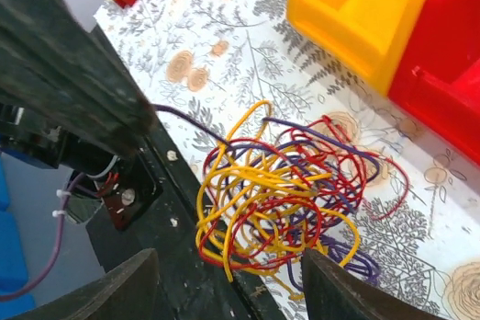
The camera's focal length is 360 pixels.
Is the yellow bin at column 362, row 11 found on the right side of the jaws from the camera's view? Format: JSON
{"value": true}
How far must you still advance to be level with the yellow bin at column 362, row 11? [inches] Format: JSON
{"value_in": 9}
